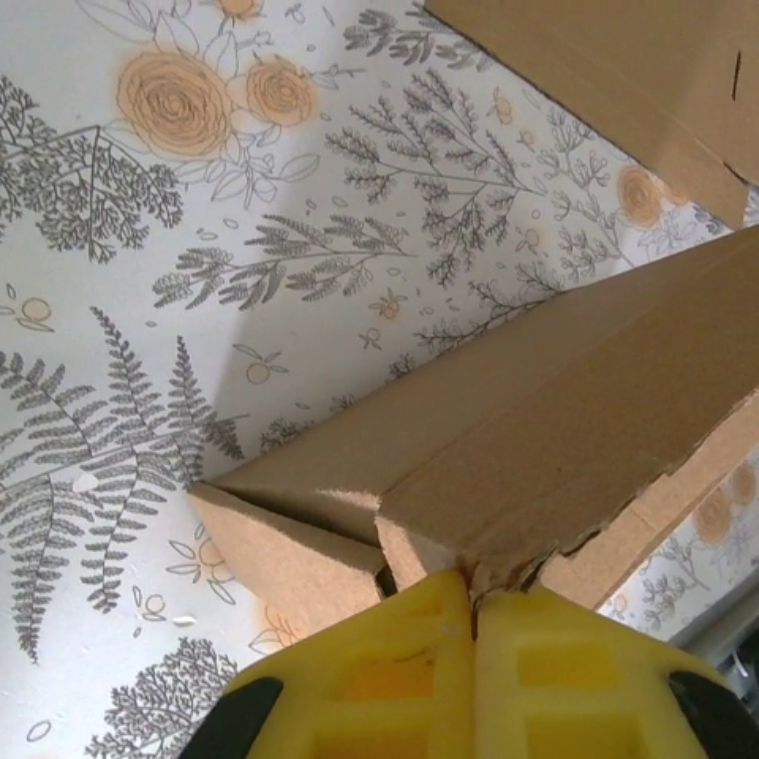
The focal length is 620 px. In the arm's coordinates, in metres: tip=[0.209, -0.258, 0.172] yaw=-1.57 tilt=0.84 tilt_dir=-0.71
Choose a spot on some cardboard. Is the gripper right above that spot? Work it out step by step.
Cardboard: pixel (685, 83)
Going straight down, the gripper lands at: (302, 556)
Gap right in the picture ≈ 0.277 m
Gap up in the picture ≈ 0.271 m
Picture right, in the arm's axes = (cos(yaw), sin(yaw)) = (cos(-1.57), sin(-1.57)) = (0.001, -1.000)
Picture up, in the arm's axes = (-sin(yaw), cos(yaw)) = (1.000, 0.001)
Move = gap right × picture right + gap up × picture up = 0.277 × (0.001, -1.000) + 0.271 × (1.000, 0.001) = (0.271, -0.277) m
Goal = tip + move = (0.209, -0.258) + (0.271, -0.277) = (0.480, -0.535) m
Distance to move = √(0.271² + (-0.277)²) = 0.388 m
Lined up (within 0.02 m)? 0.388 ≥ 0.02, so no
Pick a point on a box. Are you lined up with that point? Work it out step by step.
Box: pixel (547, 449)
Going straight down, the gripper lands at: (302, 556)
Gap right in the picture ≈ 0.013 m
Gap up in the picture ≈ 0.024 m
Picture right, in the arm's axes = (cos(yaw), sin(yaw)) = (cos(-1.57), sin(-1.57)) = (0.001, -1.000)
Picture up, in the arm's axes = (-sin(yaw), cos(yaw)) = (1.000, 0.001)
Move = gap right × picture right + gap up × picture up = 0.013 × (0.001, -1.000) + 0.024 × (1.000, 0.001) = (0.024, -0.013) m
Goal = tip + move = (0.209, -0.258) + (0.024, -0.013) = (0.233, -0.271) m
Distance to move = √(0.024² + (-0.013)²) = 0.027 m
Lined up (within 0.02 m)? 0.027 ≥ 0.02, so no
